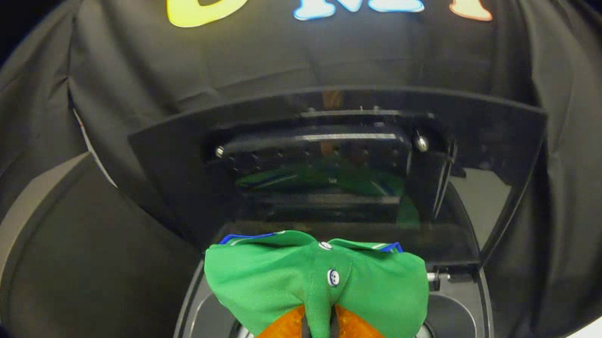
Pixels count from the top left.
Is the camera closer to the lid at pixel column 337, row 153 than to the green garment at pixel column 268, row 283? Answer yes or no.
No.

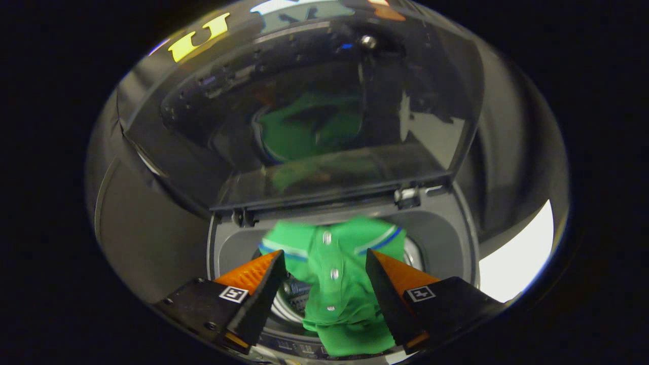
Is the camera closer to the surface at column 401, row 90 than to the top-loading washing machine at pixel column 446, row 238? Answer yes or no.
Yes.

